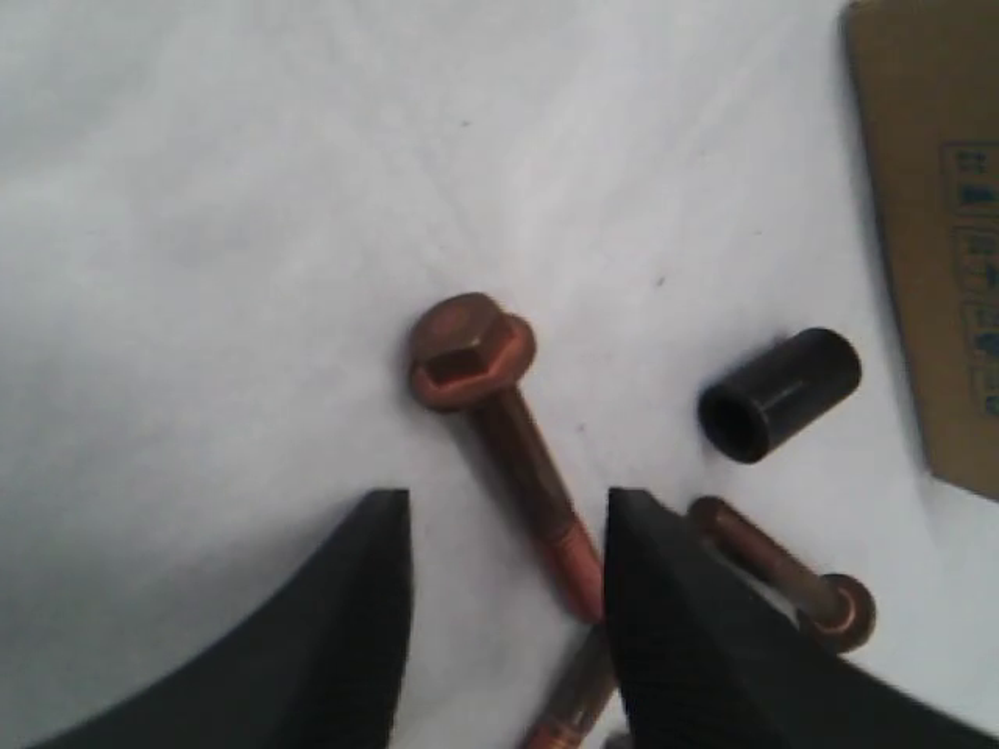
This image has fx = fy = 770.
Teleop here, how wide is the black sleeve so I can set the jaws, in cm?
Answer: 1.6 centimeters
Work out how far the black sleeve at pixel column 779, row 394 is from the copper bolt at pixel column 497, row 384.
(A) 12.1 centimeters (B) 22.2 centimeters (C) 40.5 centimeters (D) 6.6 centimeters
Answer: (D) 6.6 centimeters
